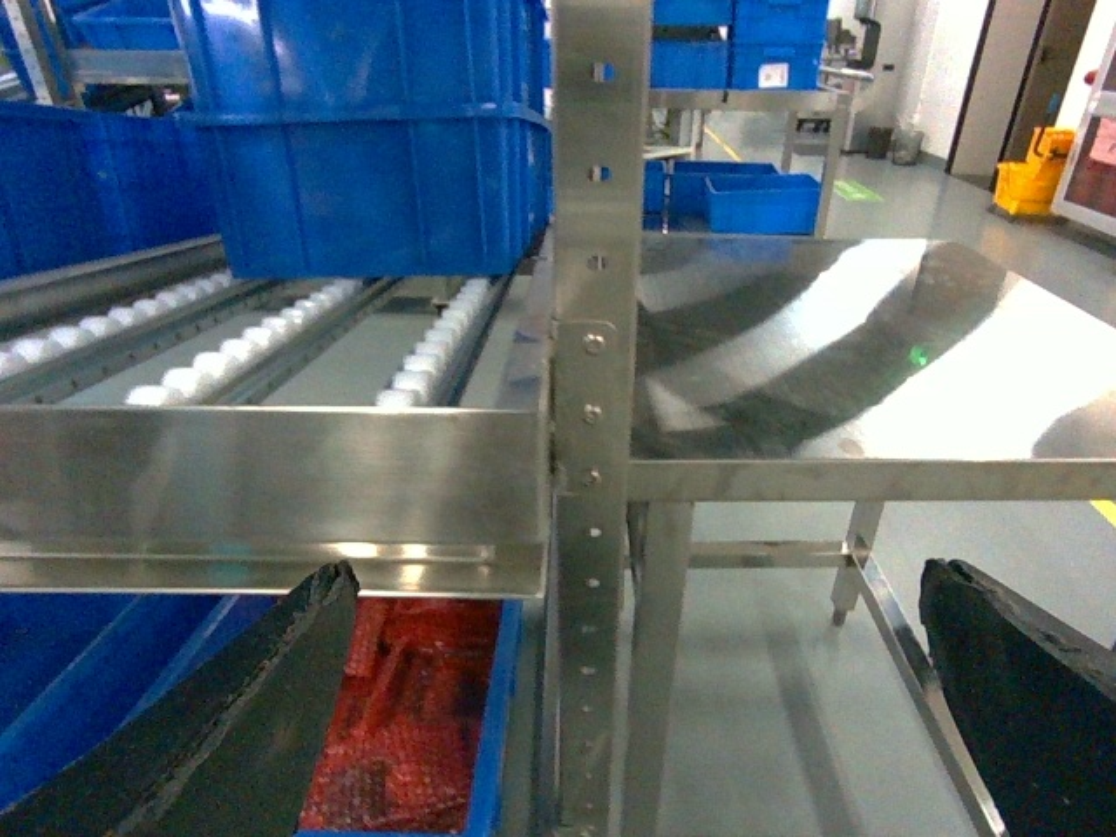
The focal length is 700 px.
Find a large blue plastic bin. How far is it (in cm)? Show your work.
Location: (292, 60)
Edge pixels: (189, 59), (532, 59)
Span in pixels = 532 - 189 = 343 px
Physical span ~ 34.9 cm
Distance = focal length * physical span / span in pixels = 700 * 34.9 / 343 = 71.2 cm
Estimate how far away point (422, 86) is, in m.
0.68
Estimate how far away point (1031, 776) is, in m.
0.08
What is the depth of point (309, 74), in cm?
68.4
